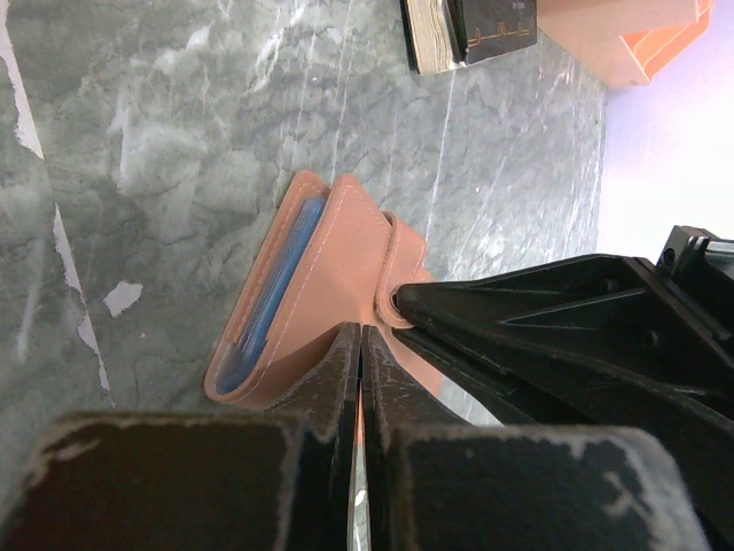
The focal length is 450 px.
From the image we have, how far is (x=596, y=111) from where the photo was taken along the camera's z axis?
1.606 ft

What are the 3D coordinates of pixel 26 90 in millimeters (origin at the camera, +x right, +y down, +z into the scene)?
(-65, -36, 85)

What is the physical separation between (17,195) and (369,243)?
9.6 cm

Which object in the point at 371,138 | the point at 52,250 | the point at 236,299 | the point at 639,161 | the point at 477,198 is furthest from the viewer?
the point at 639,161

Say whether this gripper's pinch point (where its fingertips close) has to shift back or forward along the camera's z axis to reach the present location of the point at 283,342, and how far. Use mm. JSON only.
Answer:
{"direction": "back", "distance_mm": 24}

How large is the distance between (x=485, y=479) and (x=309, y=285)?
10.4 cm

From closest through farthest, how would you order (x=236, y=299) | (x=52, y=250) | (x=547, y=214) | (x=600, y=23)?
1. (x=52, y=250)
2. (x=236, y=299)
3. (x=600, y=23)
4. (x=547, y=214)

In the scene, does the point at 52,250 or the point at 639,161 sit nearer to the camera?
the point at 52,250

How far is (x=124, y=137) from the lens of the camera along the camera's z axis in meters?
0.100

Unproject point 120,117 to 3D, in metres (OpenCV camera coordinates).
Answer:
(-0.054, -0.036, 0.099)

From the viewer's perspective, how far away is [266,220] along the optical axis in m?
0.136

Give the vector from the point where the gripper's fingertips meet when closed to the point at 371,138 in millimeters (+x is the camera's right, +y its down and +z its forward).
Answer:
(1, -72, 23)

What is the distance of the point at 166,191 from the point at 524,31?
0.765 ft

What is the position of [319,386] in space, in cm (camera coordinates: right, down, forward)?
(-1.0, 2.2, 9.3)

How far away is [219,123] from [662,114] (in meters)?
0.603

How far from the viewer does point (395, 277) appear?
16.5cm

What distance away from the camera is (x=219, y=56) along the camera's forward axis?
0.116 metres

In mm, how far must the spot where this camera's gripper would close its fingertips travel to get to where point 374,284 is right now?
19

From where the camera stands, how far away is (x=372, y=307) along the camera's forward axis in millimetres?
158

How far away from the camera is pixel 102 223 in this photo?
0.098 m

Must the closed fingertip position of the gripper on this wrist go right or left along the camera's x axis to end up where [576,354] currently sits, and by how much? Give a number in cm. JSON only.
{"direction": "right", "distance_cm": 5.6}

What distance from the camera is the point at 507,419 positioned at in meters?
0.139

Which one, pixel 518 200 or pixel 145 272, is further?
pixel 518 200

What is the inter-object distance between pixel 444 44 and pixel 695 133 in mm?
512

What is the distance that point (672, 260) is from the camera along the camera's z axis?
0.144 m

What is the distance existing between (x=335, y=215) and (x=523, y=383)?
0.251 feet

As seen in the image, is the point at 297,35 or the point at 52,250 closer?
the point at 52,250
